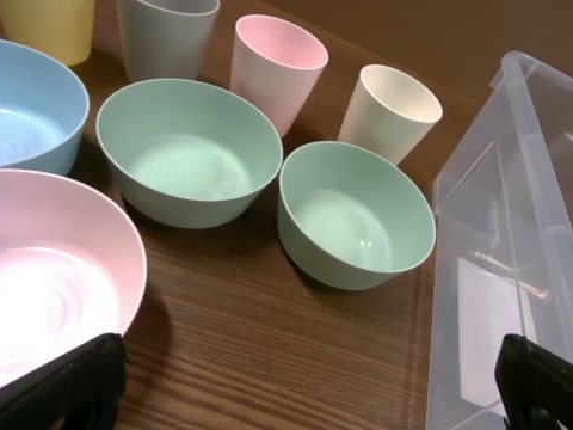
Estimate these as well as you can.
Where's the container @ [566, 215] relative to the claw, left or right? right
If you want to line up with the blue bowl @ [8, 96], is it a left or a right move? left
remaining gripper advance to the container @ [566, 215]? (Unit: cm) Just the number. 9.3
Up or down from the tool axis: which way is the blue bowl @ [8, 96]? up
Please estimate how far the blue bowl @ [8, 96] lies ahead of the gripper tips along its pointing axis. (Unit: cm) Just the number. 20.6
